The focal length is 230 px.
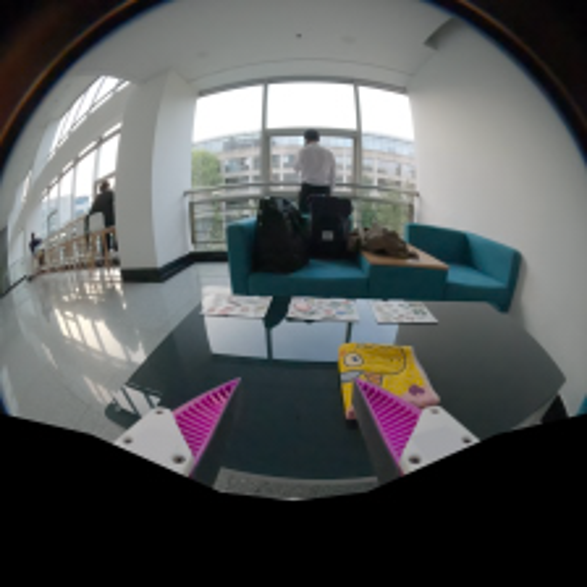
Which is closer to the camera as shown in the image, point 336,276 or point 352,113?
point 336,276

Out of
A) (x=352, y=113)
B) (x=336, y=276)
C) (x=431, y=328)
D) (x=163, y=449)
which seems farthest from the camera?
(x=352, y=113)

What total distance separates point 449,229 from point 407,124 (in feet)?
6.805

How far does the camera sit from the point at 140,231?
90.78 inches

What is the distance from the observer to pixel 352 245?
4.307 feet

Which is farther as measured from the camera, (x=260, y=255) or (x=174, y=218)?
(x=174, y=218)

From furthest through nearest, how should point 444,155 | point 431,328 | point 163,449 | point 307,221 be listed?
1. point 444,155
2. point 307,221
3. point 431,328
4. point 163,449

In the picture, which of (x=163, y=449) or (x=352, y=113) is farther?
(x=352, y=113)

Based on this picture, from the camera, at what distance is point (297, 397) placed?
0.381 meters

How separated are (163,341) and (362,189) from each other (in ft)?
9.839

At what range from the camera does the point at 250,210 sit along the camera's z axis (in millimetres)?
3046

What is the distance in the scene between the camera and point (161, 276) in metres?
2.493

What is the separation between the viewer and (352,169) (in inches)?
108.04

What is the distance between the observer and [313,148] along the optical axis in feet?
7.145

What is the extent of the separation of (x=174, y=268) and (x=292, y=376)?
285.7cm

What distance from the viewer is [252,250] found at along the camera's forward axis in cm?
117.2

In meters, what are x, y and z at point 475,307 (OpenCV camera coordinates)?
(0.713, 0.059, 0.684)

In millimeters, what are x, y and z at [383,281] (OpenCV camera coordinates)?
(441, -55, 1066)

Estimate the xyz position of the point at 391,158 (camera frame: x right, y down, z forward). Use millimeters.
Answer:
(1346, -1850, 2547)

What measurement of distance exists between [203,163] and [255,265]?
105.92 inches

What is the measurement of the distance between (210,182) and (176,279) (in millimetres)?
1521

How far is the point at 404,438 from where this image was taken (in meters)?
0.076

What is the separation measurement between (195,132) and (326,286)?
3362 millimetres
